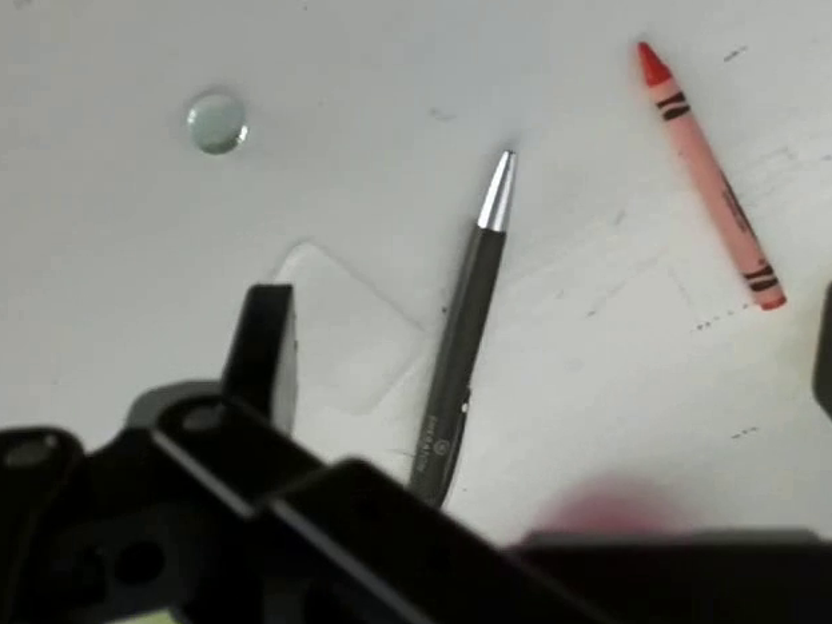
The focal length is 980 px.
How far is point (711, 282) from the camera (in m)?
0.308
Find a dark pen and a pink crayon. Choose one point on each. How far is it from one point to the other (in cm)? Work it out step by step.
Dark pen: pixel (469, 310), depth ≈ 30.7 cm
Pink crayon: pixel (683, 126), depth ≈ 29.9 cm
Gap across the image ≈ 8.6 cm
Depth gap = 30.7 - 29.9 = 0.8 cm
Distance = √(gap across the image² + depth gap²) = √(8.6² + 0.8²) = 8.6 cm
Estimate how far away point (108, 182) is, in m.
0.314
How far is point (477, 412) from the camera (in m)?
0.318
